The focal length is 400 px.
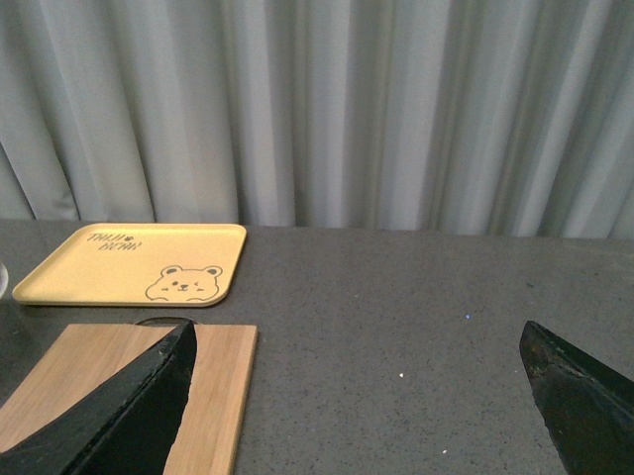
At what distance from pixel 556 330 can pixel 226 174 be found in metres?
0.58

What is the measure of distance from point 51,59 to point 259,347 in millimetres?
563

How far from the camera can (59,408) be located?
0.39m

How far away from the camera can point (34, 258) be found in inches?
26.13

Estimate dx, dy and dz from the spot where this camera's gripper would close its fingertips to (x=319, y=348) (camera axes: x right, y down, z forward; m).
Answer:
(-0.005, 0.106, 0.377)

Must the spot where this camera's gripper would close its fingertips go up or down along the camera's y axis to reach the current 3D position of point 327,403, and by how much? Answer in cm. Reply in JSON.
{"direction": "down", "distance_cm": 14.5}

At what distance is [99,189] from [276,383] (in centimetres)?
52.1

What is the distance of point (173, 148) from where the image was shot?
686 mm

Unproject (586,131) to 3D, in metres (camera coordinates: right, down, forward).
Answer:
(0.458, -0.190, 0.664)

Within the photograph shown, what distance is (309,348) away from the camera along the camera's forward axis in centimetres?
47.8

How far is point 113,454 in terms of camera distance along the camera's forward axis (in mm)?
67

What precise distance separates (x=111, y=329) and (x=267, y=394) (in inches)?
8.77

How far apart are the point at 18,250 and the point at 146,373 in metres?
0.78

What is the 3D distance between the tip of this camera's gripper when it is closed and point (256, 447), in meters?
0.32

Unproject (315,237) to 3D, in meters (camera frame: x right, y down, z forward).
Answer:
(-0.003, -0.008, 0.724)

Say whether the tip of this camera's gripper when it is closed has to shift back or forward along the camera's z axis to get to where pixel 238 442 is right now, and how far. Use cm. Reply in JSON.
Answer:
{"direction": "forward", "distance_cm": 27.0}

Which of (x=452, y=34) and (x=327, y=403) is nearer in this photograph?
(x=327, y=403)

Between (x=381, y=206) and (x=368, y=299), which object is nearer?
(x=368, y=299)

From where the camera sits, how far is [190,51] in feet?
1.98

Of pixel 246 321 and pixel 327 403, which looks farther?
pixel 246 321

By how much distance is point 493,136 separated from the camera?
2.156 ft

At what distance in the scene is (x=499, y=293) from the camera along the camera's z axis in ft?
1.89

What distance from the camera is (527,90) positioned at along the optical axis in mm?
640

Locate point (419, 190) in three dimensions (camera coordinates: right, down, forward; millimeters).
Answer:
(186, -95, 717)

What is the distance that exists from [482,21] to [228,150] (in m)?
0.46

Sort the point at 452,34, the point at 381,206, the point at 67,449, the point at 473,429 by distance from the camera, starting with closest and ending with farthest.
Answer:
the point at 67,449, the point at 473,429, the point at 452,34, the point at 381,206

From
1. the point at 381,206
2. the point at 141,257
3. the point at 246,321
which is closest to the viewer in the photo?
the point at 246,321
